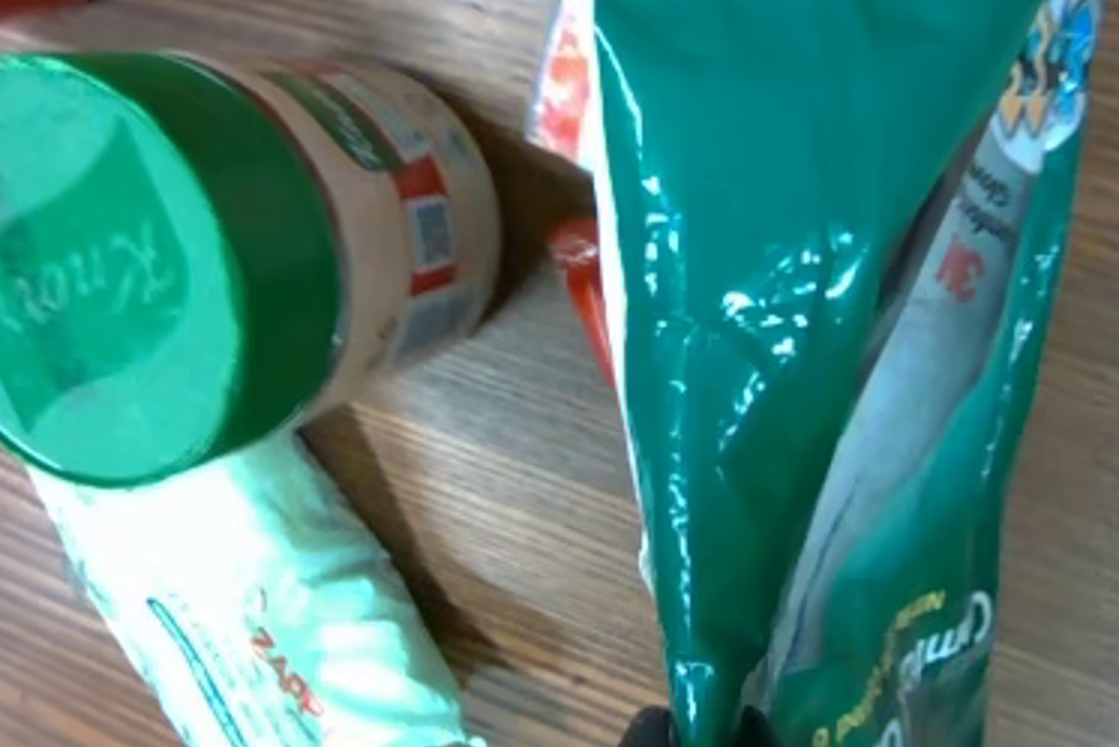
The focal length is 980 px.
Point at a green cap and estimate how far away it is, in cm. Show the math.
Pixel: (115, 244)
Opposite edges: (115, 55), (115, 484)
Size in pixels = 484 - 55 = 429 px
Actual size: about 6.6 cm
Distance = focal length * actual size / size in pixels = 980 * 6.6 / 429 = 15.1 cm
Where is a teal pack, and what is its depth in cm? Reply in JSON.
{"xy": [814, 97], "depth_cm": 8.1}
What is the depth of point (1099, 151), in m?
0.18
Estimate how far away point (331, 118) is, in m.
0.16
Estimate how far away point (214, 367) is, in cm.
14.4
